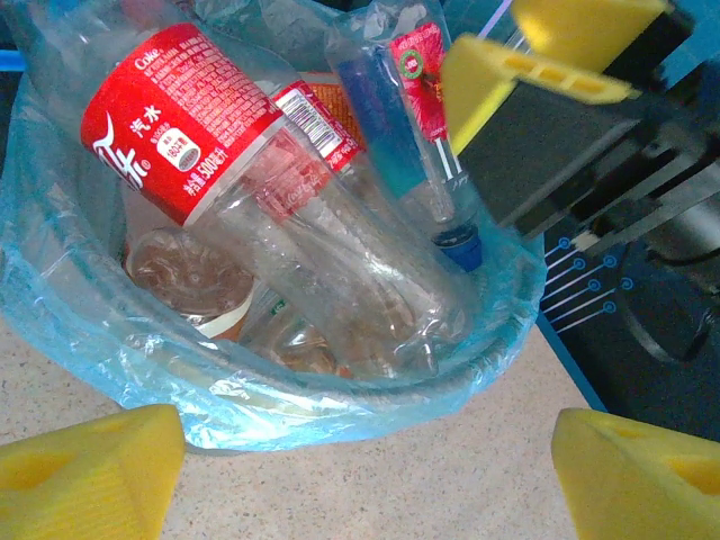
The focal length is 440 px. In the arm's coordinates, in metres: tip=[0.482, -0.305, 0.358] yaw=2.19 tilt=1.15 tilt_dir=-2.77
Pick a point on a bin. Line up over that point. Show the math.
Bin: pixel (68, 326)
Spot straight below the gripper: (164, 531)
Error right in the picture ≈ -0.071 m
Error up in the picture ≈ 0.037 m
Picture right, in the arm's axes = (cos(yaw), sin(yaw)) = (cos(2.19), sin(2.19)) = (-0.580, 0.814)
Picture up, in the arm's axes = (-sin(yaw), cos(yaw)) = (-0.814, -0.580)
Move = error right × picture right + error up × picture up = -0.071 × (-0.580, 0.814) + 0.037 × (-0.814, -0.580) = (0.011, -0.079) m
New position = tip + move = (0.482, -0.305) + (0.011, -0.079) = (0.493, -0.384) m
Distance to move = √(0.011² + (-0.079)²) = 0.080 m
Lined up to begin with (within 0.02 m)? 0.080 ≥ 0.02, so no
